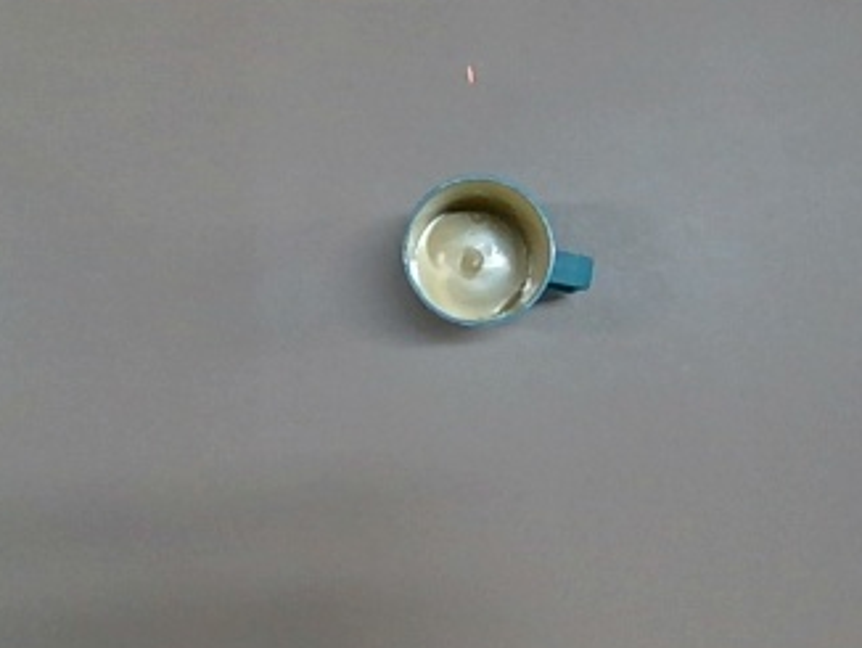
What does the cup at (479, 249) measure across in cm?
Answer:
I'd estimate 9.1 cm.
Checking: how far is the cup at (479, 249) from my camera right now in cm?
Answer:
Looks like 64.1 cm.
